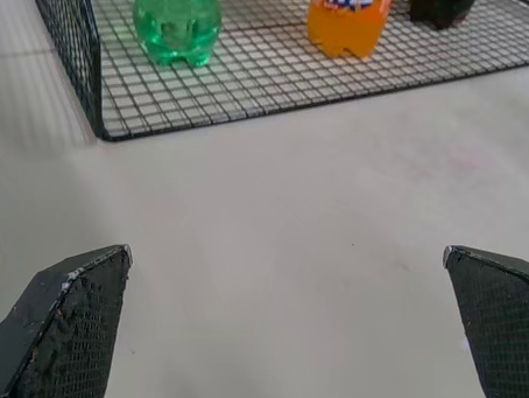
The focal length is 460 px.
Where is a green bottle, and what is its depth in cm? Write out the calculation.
Pixel: (175, 9)
Edges: (134, 5), (218, 5)
Span in the image = 218 - 134 = 84 px
Real span ≈ 5.6 cm
Distance = focal length * real span / span in the image = 460 * 5.6 / 84 = 30.7 cm
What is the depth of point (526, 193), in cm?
27.2
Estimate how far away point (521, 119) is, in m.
0.330
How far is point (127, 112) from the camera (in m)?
0.278
